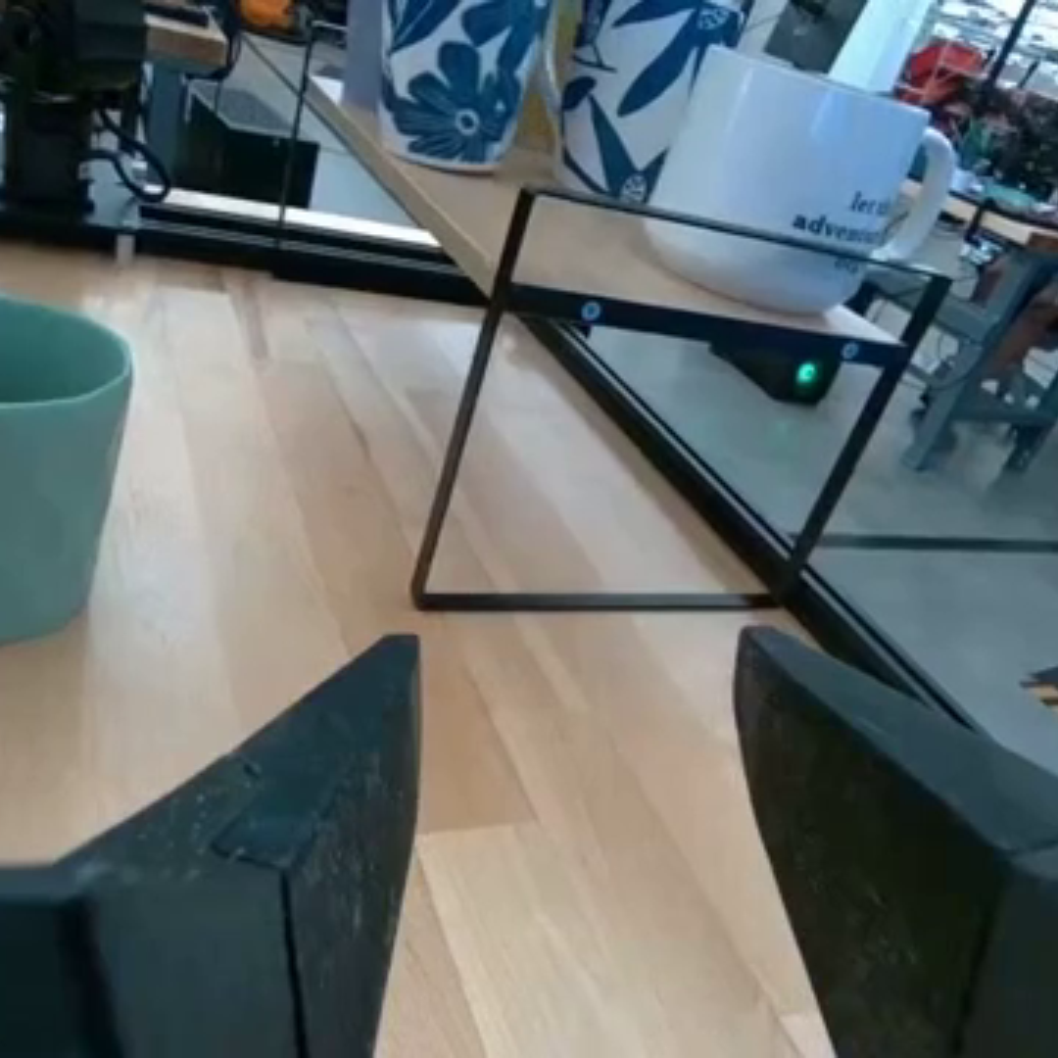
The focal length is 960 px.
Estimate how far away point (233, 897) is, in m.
0.055
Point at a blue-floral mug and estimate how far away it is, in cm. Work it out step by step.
Position in the image: (459, 42)
Edge pixels: (383, 85), (527, 85)
Apparent size = 527 - 383 = 144 px
True size ≈ 7.2 cm
Distance from the camera = focal length × true size / apparent size = 960 × 7.2 / 144 = 48.0 cm
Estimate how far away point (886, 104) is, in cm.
35.5
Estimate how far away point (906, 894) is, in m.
0.069
